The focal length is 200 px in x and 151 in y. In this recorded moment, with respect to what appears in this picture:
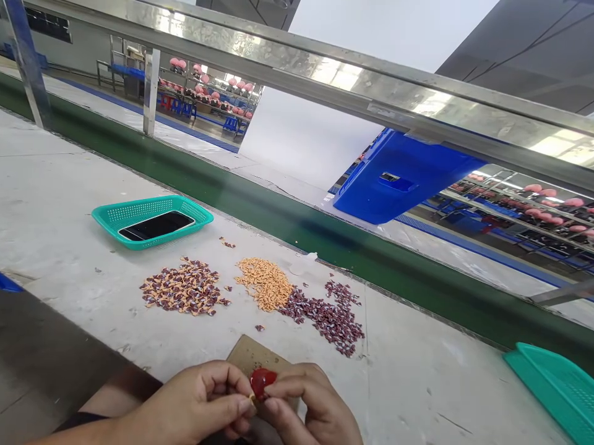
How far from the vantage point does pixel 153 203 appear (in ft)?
1.310

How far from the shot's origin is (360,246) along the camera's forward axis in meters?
0.801

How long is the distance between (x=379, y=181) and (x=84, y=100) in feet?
5.868

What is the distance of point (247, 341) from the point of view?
0.300 m

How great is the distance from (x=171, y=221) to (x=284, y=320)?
789 mm

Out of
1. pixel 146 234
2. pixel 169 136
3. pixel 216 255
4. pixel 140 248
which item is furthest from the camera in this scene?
pixel 169 136

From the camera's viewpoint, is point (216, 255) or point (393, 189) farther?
point (393, 189)

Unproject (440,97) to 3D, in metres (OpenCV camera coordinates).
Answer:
(0.213, -0.256, 0.363)

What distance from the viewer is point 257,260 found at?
453mm

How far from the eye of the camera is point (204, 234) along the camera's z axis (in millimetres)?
448

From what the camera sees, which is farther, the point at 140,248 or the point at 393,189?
the point at 393,189

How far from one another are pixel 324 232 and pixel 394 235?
0.493m

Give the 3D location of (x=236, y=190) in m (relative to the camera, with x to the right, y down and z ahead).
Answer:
(-0.246, -0.173, 0.759)

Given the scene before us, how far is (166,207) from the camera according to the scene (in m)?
0.432

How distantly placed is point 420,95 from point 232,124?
568.0 centimetres

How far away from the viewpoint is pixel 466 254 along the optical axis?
1.319 m

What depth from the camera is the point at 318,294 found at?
1.523 ft

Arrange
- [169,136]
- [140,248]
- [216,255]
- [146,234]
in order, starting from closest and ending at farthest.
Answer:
1. [140,248]
2. [216,255]
3. [146,234]
4. [169,136]

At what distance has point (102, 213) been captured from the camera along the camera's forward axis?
31.3 cm

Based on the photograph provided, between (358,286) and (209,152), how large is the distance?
1.110 m

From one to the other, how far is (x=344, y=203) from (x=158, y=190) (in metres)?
0.848

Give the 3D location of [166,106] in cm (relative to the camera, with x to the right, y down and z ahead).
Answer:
(-317.9, -380.2, 421.6)
